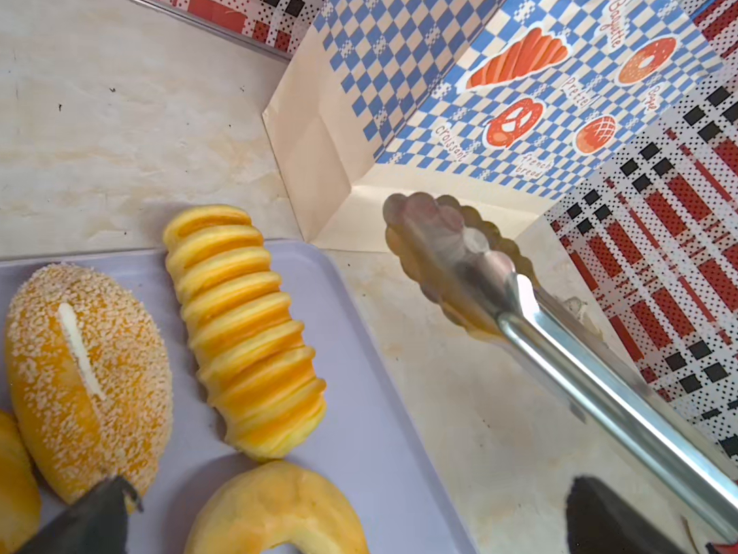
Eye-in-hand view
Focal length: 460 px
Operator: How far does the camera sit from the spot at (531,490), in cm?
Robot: 39.2 centimeters
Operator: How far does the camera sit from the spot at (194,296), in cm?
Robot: 25.9 centimeters
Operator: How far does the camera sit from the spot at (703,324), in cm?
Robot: 65.2 centimeters
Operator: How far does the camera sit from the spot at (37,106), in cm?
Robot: 29.5 centimeters
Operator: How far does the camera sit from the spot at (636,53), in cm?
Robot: 33.5 centimeters
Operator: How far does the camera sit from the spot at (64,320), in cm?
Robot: 19.0 centimeters
